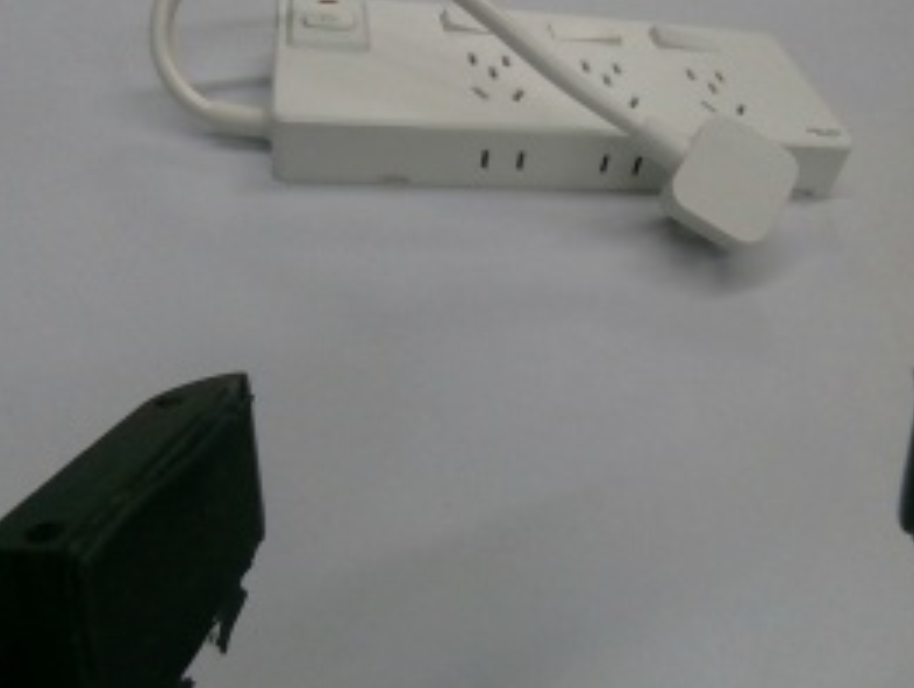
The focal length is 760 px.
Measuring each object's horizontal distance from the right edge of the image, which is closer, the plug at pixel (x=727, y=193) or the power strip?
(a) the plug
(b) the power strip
a

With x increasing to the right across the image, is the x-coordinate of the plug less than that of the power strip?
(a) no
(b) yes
a

